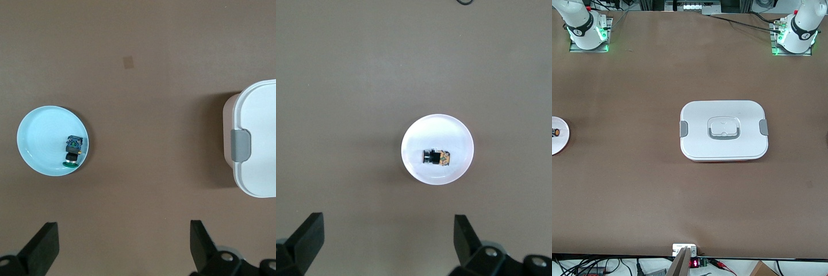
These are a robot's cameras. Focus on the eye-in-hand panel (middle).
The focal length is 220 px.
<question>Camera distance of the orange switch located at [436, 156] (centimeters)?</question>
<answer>57.9 centimeters</answer>
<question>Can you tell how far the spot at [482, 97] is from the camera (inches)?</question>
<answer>22.5 inches</answer>
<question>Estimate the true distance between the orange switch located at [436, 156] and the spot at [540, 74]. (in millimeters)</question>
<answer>333 millimeters</answer>
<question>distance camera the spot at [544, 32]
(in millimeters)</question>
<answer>552 millimeters</answer>
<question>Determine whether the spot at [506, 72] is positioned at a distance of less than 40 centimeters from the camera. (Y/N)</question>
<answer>N</answer>
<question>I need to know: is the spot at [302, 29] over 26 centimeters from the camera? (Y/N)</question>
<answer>Y</answer>
